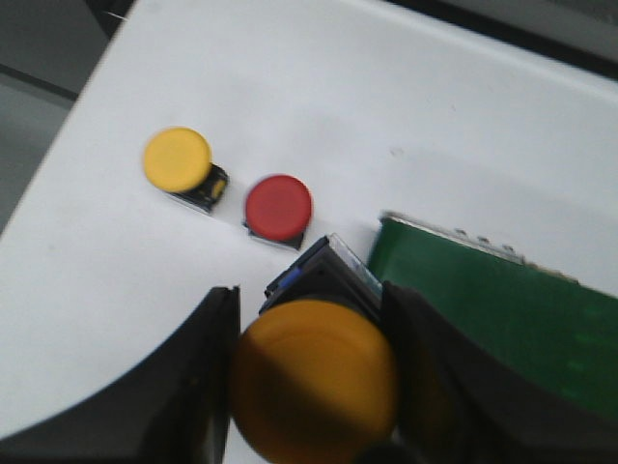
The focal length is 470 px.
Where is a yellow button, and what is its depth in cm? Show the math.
Position in the image: (177, 155)
Opposite edges: (143, 159), (210, 159)
Apparent size = 210 − 143 = 67 px
Physical size ≈ 3.7 cm
Distance from the camera = focal length × physical size ÷ apparent size = 470 × 3.7 ÷ 67 = 26.0 cm
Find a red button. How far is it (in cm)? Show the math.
Position in the image: (277, 205)
Opposite edges: (245, 208), (311, 208)
Apparent size = 311 − 245 = 66 px
Physical size ≈ 3.6 cm
Distance from the camera = focal length × physical size ÷ apparent size = 470 × 3.6 ÷ 66 = 25.6 cm
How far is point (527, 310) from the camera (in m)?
0.26
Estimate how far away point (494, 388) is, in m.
0.08
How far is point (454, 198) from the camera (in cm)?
34.3
